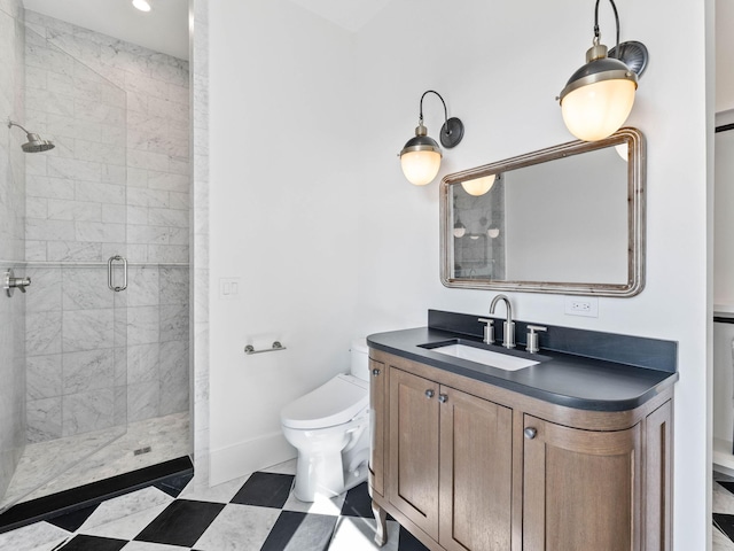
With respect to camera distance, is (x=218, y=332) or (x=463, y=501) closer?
(x=463, y=501)

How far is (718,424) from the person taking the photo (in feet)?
5.84

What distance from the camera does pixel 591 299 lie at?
140 cm

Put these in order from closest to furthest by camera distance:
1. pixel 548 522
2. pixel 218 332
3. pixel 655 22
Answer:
1. pixel 548 522
2. pixel 655 22
3. pixel 218 332

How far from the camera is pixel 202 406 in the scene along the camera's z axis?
78.4 inches

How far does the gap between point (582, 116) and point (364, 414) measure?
62.6 inches

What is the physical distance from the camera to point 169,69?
9.11ft

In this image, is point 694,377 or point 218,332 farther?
point 218,332

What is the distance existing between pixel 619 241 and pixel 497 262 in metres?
0.51

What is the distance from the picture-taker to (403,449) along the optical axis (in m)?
1.47

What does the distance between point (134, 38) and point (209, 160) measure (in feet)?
4.59

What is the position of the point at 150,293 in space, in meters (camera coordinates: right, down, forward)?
(-1.59, 0.13, 2.71)

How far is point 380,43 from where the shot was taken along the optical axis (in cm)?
237

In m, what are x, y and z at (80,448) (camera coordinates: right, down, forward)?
(-1.69, 1.02, 2.17)

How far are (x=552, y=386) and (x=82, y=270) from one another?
2.68m

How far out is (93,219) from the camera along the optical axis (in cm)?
236

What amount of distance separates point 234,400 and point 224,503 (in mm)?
502

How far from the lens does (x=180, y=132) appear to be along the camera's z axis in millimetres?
2826

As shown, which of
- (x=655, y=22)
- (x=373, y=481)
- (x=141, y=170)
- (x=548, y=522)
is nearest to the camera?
(x=548, y=522)

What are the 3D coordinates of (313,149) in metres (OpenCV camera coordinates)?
(-0.35, -0.82, 2.38)

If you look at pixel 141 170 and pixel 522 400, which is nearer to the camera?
pixel 522 400

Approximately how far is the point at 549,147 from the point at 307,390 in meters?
1.92

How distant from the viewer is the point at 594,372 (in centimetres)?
119
